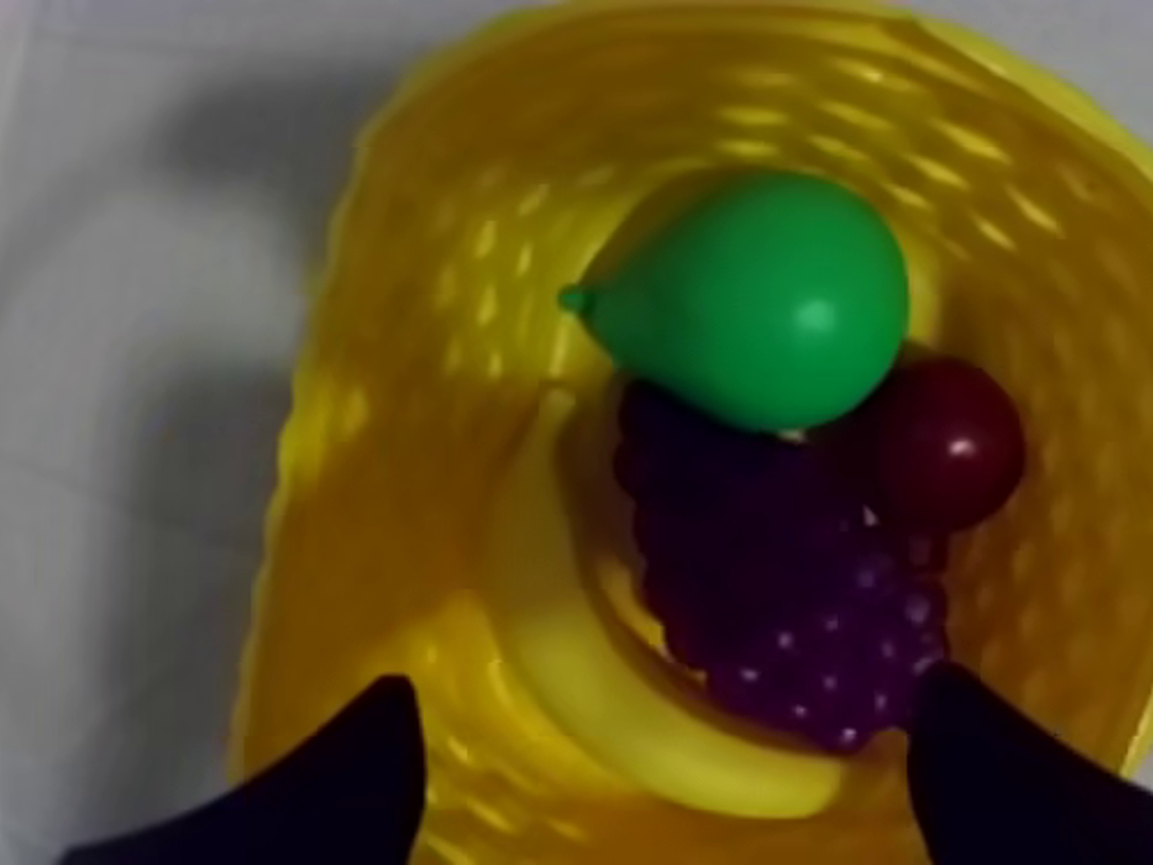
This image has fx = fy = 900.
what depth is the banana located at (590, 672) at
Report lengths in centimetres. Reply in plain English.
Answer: It's 23.7 centimetres away.
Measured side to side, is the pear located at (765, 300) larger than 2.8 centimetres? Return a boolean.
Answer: True
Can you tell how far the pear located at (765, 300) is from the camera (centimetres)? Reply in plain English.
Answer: Somewhere near 19.7 centimetres.
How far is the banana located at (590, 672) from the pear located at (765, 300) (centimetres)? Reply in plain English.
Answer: About 11.1 centimetres apart.
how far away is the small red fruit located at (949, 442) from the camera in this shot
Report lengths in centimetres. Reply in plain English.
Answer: Around 21.6 centimetres.
